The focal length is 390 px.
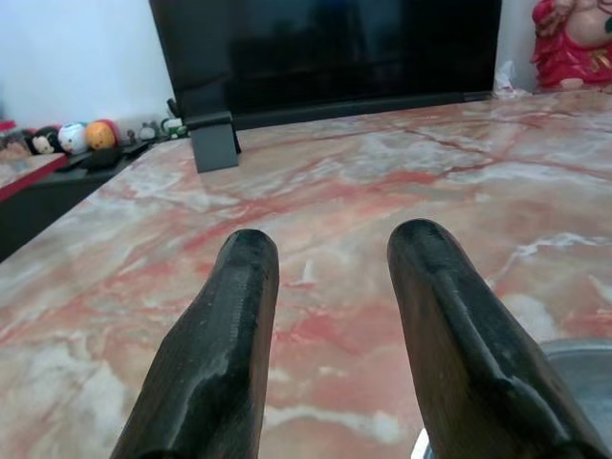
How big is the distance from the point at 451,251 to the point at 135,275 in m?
0.333

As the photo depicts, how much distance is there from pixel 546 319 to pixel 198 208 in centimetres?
37.5

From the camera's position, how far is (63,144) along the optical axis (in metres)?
1.473

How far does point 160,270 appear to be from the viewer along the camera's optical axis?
36.0cm

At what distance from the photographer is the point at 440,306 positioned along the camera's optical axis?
0.232 ft

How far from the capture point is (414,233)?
97 millimetres

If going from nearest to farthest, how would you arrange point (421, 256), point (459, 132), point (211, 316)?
point (211, 316), point (421, 256), point (459, 132)

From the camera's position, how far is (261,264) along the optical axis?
0.086 metres

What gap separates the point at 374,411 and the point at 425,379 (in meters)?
0.142

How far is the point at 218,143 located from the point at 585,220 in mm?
476

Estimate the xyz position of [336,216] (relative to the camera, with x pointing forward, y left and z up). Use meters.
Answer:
(0.403, -0.028, 0.013)

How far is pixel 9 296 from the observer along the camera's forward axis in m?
0.358

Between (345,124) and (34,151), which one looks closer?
(345,124)

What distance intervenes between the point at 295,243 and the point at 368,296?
105 mm

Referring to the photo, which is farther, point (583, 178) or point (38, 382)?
point (583, 178)

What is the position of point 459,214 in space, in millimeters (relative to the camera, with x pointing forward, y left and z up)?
(374, -146, 14)

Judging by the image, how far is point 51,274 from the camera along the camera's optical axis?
1.256 ft

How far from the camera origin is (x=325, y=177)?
1.650 ft

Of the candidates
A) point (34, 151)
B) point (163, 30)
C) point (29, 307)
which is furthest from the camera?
point (34, 151)

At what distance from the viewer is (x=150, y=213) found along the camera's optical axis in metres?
0.485

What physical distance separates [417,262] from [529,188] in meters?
0.380

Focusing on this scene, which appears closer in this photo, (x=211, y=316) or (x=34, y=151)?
(x=211, y=316)

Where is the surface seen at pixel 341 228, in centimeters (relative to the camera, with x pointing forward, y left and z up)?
(38.1, -3.2, 0.1)
